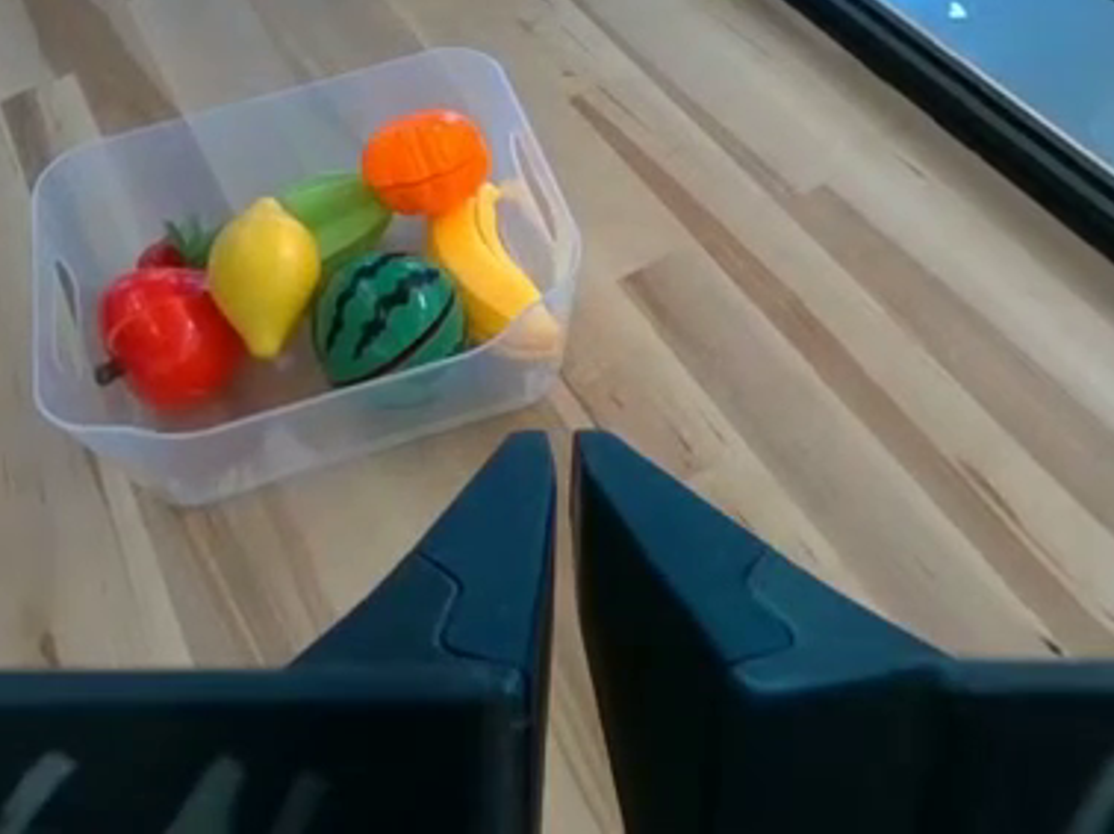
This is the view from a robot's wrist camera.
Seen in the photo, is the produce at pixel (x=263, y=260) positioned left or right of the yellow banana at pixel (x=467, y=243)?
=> Left
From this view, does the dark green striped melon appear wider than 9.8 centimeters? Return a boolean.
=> False
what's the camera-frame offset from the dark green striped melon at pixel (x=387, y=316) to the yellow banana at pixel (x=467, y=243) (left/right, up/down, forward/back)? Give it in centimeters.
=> 2.9 centimeters to the right, 3.0 centimeters up, 3.5 centimeters forward
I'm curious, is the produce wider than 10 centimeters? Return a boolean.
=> False
